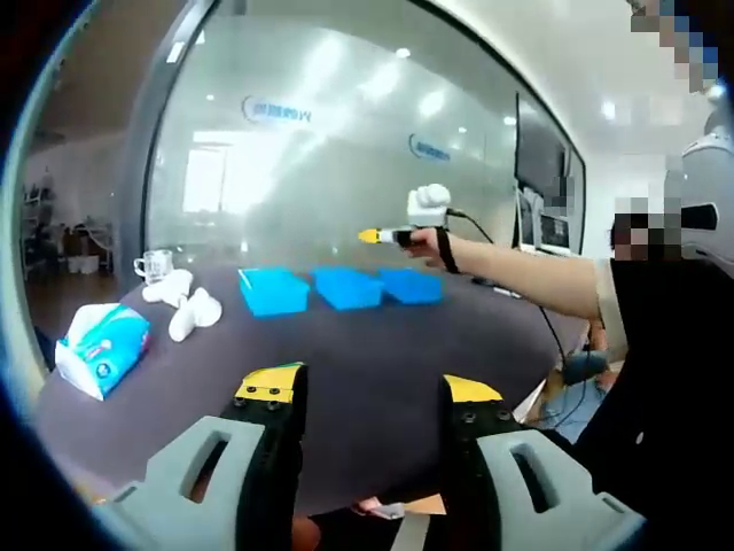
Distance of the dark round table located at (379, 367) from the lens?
30.4cm.
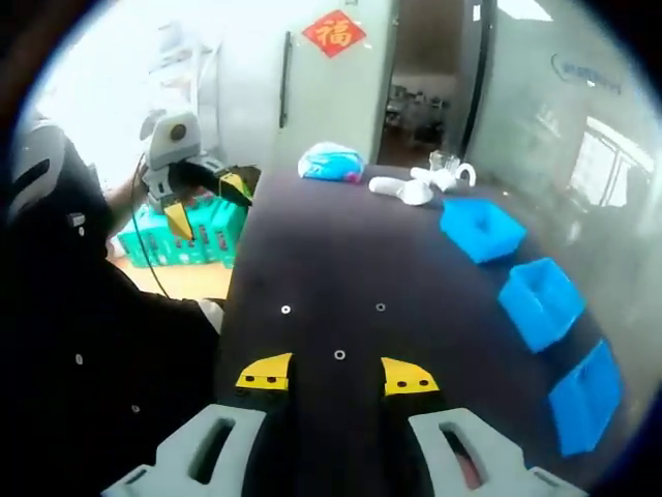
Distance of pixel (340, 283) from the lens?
26.1cm.
